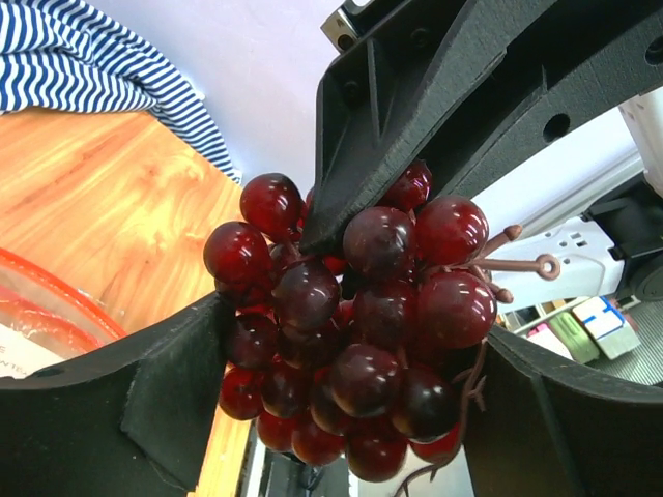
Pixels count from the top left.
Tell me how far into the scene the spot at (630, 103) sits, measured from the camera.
25.5 cm
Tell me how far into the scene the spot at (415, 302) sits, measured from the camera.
9.9 cm
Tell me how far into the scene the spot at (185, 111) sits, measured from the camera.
55.4 cm
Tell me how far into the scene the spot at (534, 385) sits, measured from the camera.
7.5 cm
